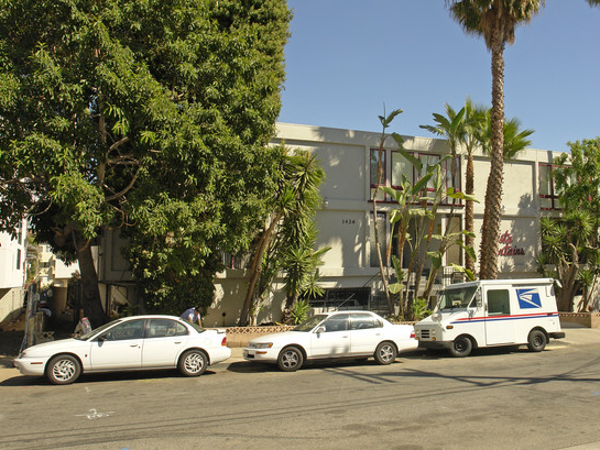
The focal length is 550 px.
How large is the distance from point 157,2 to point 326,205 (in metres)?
9.81

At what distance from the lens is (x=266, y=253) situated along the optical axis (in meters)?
18.3

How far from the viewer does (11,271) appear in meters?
31.0

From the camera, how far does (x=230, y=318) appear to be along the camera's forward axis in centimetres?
1939

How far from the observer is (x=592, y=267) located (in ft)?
74.4

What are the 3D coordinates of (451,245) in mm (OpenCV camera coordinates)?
(6266, 862, 22429)

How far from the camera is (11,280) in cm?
3108

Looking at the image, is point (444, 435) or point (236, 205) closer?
point (444, 435)

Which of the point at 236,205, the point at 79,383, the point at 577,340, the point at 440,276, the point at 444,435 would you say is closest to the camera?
the point at 444,435

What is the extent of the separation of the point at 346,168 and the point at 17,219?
11965 mm

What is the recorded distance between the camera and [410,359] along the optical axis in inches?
583

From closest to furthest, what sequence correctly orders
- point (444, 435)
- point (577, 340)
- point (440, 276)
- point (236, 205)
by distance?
point (444, 435) → point (236, 205) → point (577, 340) → point (440, 276)

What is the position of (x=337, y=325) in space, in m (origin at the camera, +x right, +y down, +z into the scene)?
(0.92, 2.45, 13.38)

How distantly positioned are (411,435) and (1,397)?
7.51 m

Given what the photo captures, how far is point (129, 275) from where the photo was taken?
805 inches

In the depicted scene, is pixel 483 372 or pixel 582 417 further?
pixel 483 372

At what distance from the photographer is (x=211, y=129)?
13.3 metres

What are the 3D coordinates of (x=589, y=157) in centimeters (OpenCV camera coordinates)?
(1201, -279, 2243)

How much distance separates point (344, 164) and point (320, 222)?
8.22 feet

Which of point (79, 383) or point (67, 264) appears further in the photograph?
point (67, 264)

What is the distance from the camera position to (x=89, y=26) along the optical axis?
38.1 feet

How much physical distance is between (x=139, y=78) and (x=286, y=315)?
9.77m

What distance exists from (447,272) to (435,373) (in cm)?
1042
